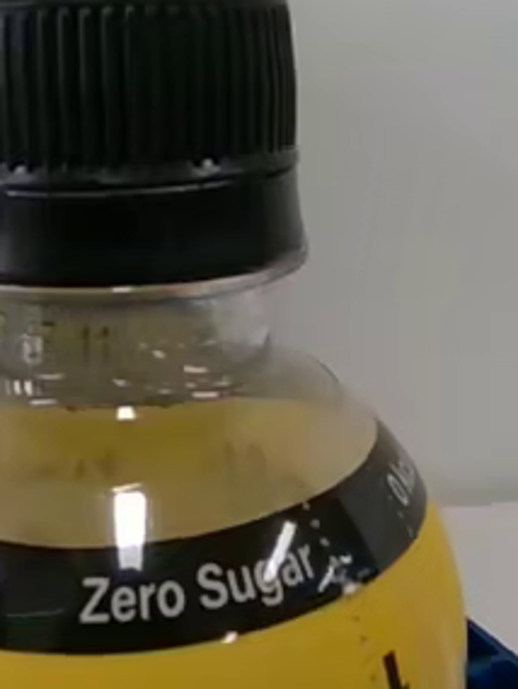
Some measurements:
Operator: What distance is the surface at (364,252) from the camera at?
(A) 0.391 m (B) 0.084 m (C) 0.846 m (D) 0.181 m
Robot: A
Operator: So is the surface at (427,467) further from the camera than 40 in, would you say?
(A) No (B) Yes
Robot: A
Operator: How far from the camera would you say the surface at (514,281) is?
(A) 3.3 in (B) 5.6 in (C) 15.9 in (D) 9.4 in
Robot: C
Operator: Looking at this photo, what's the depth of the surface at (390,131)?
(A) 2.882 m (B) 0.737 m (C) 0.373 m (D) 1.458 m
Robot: C
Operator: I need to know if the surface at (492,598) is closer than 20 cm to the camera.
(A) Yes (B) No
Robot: B
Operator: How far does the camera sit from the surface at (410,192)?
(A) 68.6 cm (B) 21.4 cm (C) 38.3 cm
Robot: C
